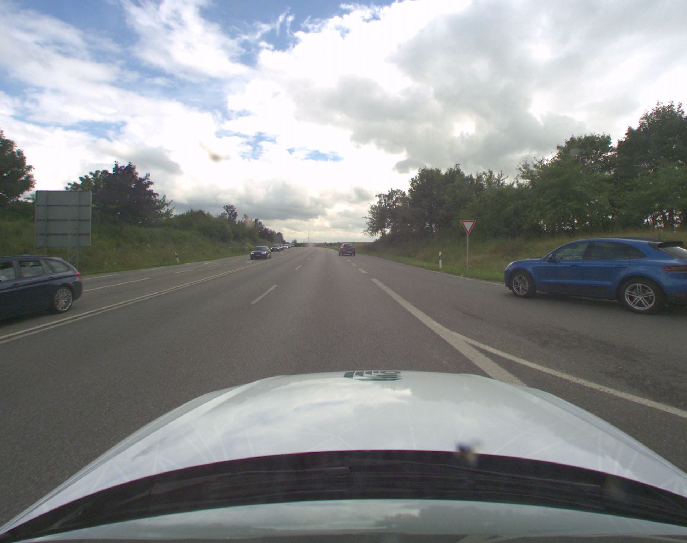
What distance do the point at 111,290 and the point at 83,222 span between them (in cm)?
1555

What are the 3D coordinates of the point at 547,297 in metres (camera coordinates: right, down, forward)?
(5.26, 0.65, 8.64)

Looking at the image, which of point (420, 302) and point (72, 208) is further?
point (72, 208)

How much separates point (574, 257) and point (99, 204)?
49011 millimetres

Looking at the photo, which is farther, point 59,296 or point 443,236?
point 443,236

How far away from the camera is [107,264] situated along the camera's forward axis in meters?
30.0

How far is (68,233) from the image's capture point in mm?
24814

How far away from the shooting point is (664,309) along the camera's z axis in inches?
256

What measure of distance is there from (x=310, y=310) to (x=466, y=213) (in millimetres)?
25302

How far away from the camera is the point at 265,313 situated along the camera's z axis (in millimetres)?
8039

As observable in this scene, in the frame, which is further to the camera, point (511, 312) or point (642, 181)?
point (642, 181)

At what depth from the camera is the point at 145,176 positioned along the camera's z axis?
38086mm

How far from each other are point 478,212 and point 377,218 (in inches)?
1057

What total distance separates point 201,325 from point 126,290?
8.40m

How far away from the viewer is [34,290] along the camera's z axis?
8.39 metres

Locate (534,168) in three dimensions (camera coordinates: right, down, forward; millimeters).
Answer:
(14256, -7541, 24278)

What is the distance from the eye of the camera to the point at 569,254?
789 cm

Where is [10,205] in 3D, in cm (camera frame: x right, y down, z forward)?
(-2854, -575, 3177)

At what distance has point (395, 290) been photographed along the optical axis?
10965mm

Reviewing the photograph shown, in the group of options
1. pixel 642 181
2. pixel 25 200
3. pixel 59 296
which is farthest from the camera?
pixel 25 200

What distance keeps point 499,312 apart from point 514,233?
22.2m

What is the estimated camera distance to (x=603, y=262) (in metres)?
7.37

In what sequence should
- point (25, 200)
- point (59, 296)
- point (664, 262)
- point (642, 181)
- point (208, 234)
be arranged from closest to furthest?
point (664, 262)
point (59, 296)
point (642, 181)
point (25, 200)
point (208, 234)
